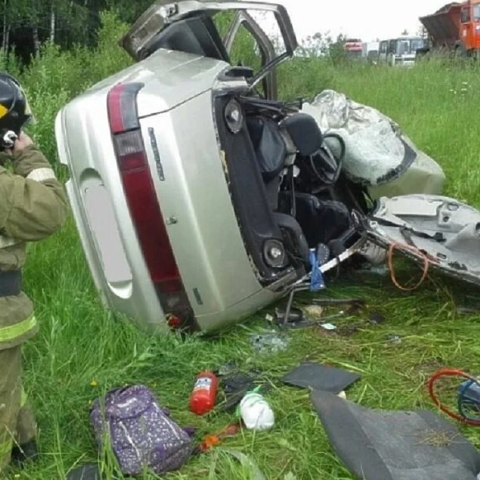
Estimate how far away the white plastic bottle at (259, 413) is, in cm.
276.4
